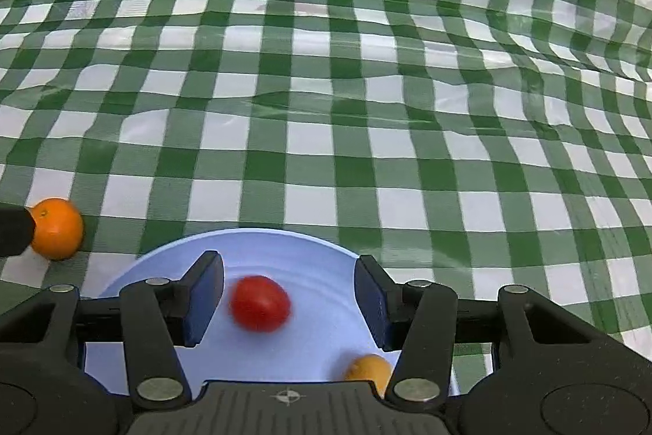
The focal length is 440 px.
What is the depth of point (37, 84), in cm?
34.4
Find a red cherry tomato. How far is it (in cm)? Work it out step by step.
Location: (261, 304)
Opposite edges: (229, 302), (291, 305)
Size in the image = sqrt((291 - 229)**2 + (305 - 302)**2) = 62 px
Real size ~ 3.3 cm
Depth = focal length * real size / size in the image = 440 * 3.3 / 62 = 23.4 cm
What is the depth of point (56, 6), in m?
0.424
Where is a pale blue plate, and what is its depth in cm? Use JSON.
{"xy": [323, 248], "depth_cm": 23.8}
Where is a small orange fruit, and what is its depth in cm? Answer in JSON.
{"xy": [369, 368], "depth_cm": 19.9}
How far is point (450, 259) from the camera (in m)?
0.265
